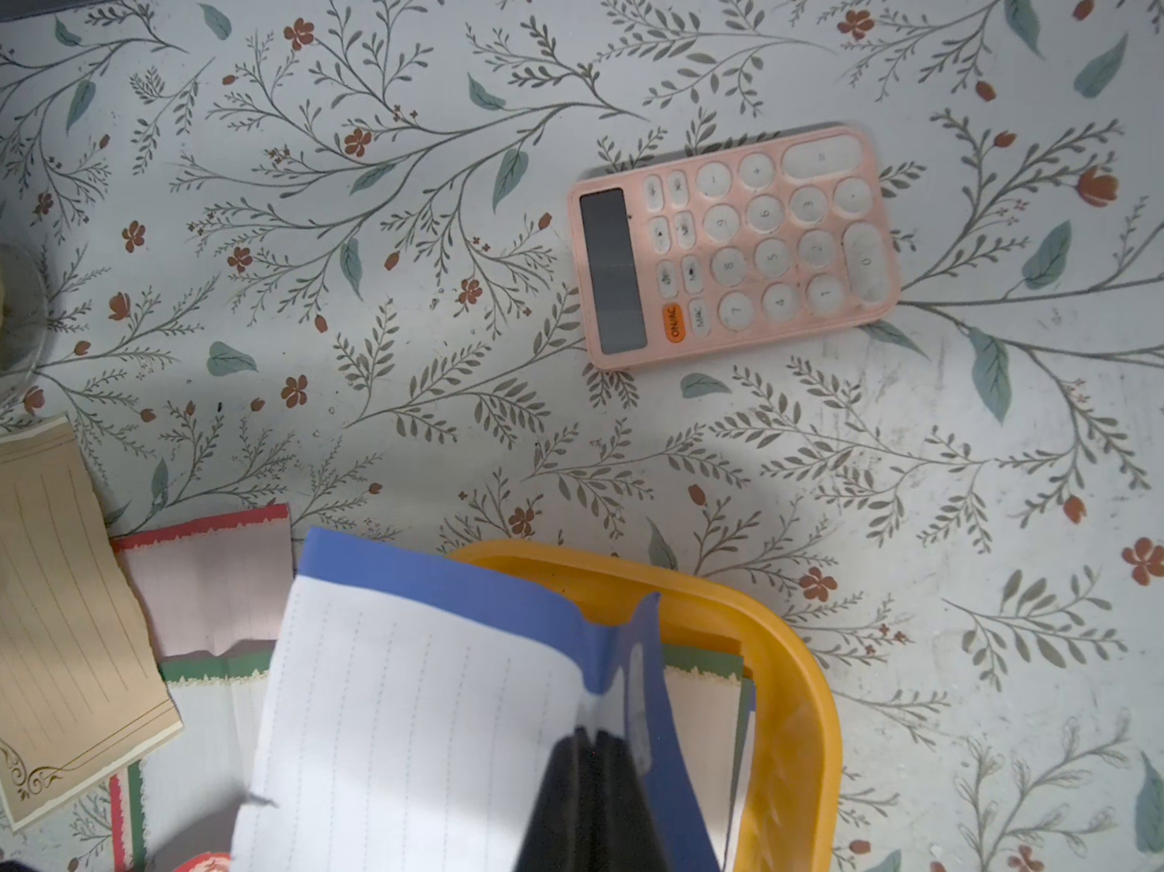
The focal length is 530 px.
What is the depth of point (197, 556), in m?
0.28
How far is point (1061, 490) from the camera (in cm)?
22.6
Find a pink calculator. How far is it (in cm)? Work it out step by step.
Position in the image: (733, 248)
Edge pixels: (579, 278), (885, 217)
Size in pixels = √((885 − 579)² + (278 − 217)²) = 312 px
True size ≈ 14.0 cm
Distance = focal length × true size / size in pixels = 530 × 14.0 / 312 = 23.8 cm
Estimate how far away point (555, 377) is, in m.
0.26
